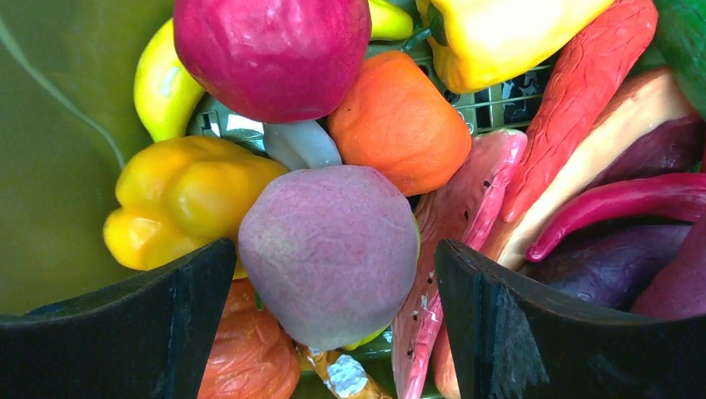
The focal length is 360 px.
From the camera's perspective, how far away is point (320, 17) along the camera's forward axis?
0.380 feet

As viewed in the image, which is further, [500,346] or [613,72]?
[613,72]

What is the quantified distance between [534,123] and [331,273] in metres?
0.14

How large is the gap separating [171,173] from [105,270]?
57 mm

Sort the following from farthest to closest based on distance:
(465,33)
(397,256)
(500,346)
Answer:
(465,33)
(397,256)
(500,346)

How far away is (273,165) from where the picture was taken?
0.18 metres

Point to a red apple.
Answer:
(270,54)

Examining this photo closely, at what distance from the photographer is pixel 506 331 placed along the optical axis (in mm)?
85

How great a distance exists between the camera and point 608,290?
0.555 feet

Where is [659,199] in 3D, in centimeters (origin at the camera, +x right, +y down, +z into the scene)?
(16.1, -0.2, 18.7)

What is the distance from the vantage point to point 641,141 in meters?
0.21

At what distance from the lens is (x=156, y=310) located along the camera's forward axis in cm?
8.7

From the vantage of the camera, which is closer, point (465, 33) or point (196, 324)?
point (196, 324)

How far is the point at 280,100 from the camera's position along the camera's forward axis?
0.431ft

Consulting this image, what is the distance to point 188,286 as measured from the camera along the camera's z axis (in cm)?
10.4

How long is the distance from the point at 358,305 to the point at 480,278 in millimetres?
44

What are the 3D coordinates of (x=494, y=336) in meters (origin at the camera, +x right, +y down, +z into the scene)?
(0.036, 0.034, 0.091)

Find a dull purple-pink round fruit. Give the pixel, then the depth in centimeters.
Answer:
[329, 253], 12.1 centimeters

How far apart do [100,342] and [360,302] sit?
7.7 cm
